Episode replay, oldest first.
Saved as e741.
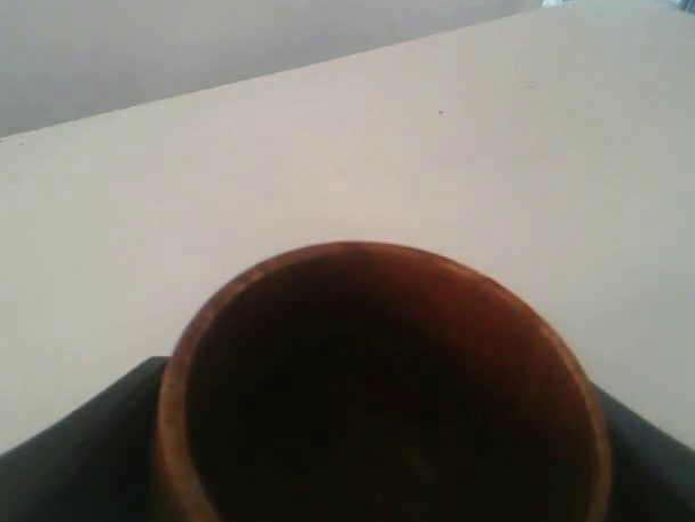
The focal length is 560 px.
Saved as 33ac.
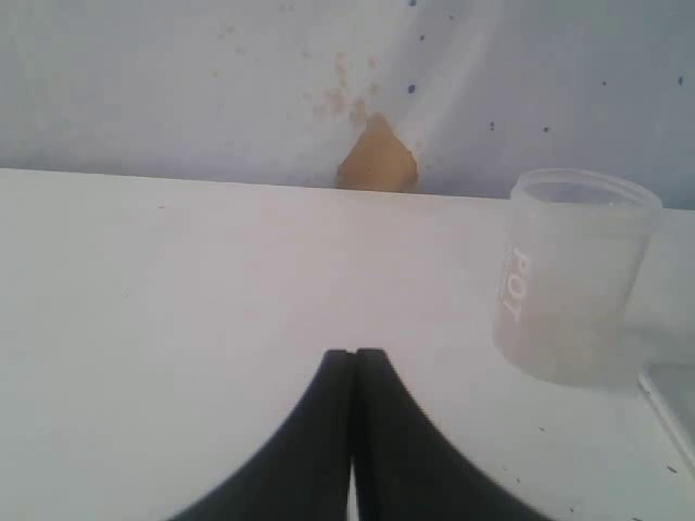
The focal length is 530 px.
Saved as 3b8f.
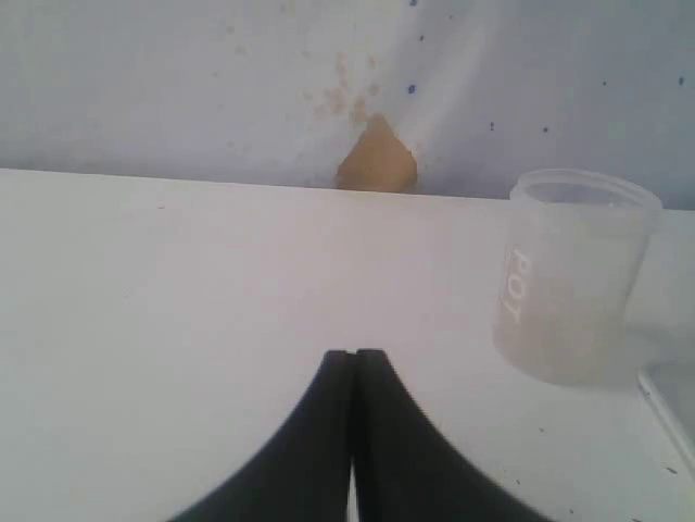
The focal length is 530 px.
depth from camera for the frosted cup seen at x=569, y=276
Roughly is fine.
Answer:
14 in.
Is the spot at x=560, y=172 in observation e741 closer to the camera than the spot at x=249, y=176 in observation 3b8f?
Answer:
Yep.
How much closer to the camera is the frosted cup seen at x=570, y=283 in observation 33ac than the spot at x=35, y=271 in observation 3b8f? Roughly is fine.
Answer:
6 in.
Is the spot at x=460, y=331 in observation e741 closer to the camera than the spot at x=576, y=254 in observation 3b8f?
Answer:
Yep.
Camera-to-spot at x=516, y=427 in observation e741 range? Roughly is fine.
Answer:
4 in.
